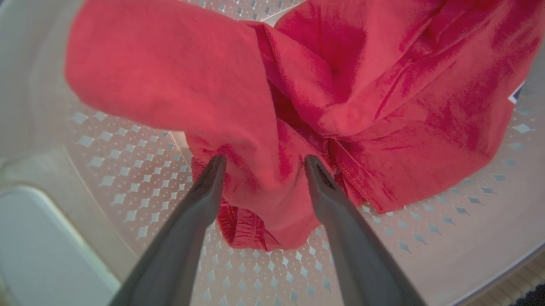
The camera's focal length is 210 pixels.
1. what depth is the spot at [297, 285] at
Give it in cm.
14.7 cm.
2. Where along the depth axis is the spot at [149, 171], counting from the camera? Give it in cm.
15.4 cm.
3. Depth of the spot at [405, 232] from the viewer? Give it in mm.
144 mm.
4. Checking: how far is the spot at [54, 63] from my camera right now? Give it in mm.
94 mm.
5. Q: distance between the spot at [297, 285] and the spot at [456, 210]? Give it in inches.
4.9 in.
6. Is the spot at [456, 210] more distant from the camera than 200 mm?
No.
